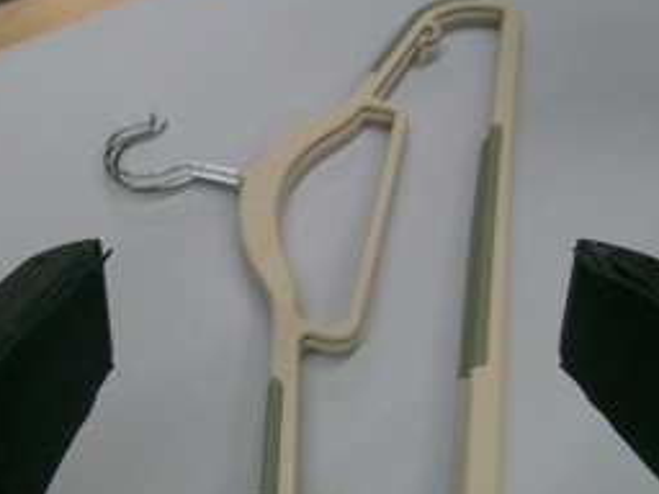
How far apart are point (122, 307) and point (657, 243) in real space, point to point? I need it in millimeters.
256
the depth at point (477, 356)? I need it in millimeters.
238
What's the camera's distance to point (122, 307)? I need it in millimeters.
241
What is the depth value of point (60, 392)? I need it in millimeters.
75
